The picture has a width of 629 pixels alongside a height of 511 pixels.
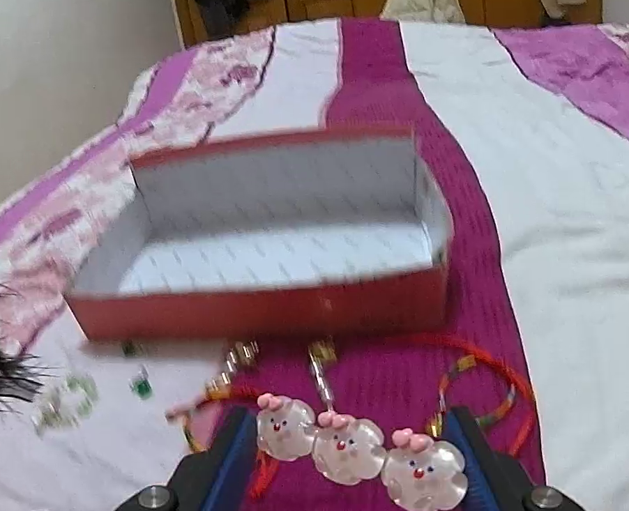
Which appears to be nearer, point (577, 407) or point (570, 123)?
point (577, 407)

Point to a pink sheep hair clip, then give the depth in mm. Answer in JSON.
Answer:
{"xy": [357, 452], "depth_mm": 94}

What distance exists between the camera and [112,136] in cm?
91.9

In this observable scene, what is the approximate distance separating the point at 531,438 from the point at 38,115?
7.399 ft

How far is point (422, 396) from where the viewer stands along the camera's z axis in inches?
8.48

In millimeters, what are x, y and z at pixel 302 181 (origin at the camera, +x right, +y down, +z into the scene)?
(-12, -68, 390)

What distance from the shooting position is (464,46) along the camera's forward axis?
104.0cm

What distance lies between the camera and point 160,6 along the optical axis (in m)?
2.674

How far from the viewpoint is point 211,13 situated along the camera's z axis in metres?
2.771

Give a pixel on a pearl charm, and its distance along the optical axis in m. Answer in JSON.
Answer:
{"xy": [322, 375], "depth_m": 0.242}

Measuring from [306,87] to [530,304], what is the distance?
830mm

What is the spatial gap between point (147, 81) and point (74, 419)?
4.108 feet

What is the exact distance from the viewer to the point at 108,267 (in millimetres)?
345

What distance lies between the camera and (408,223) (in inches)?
14.54

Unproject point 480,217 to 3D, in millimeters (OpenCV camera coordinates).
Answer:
(142, -36, 351)

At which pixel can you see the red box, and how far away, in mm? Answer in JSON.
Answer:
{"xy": [277, 256], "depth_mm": 354}

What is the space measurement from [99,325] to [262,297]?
139 mm

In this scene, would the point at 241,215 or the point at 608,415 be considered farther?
the point at 241,215

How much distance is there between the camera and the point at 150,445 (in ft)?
0.702

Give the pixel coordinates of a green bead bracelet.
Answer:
(67, 406)

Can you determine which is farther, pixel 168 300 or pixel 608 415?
pixel 168 300
